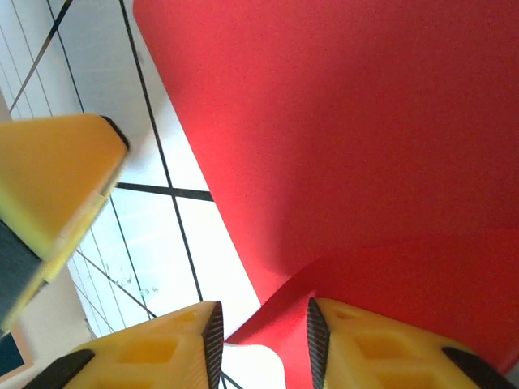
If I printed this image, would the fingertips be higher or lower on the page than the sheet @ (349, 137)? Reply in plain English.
In the image, the fingertips appear lower than the sheet @ (349, 137).
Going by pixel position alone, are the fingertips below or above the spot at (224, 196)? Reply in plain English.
The fingertips appear below the spot at (224, 196) in the shot.
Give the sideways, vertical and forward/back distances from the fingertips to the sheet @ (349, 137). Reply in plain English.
The TCP reaches the sheet @ (349, 137) after a tool-frame translation of 0.7 inches right, 2.1 inches up and 0.0 inches back.
